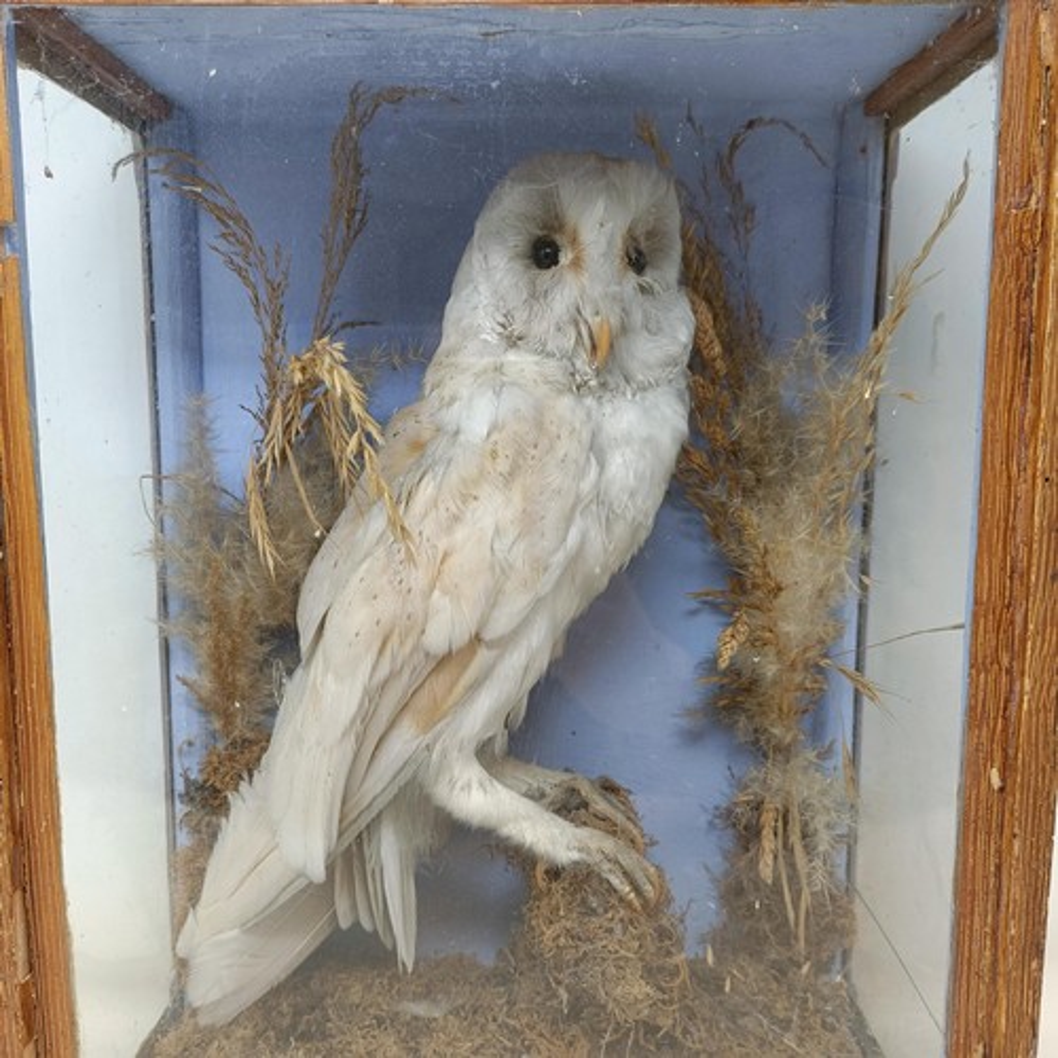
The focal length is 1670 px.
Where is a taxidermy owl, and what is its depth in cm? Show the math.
Position in the image: (464, 580)
Endpoints: (223, 1018), (648, 168)
Size in pixels = √((648 - 223)² + (1018 - 168)²) = 950 px
Real size ≈ 36.0 cm
Distance = focal length × real size / size in pixels = 1670 × 36.0 / 950 = 63.3 cm
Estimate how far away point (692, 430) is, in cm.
66.6
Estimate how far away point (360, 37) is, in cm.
57.7
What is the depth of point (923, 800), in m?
0.628
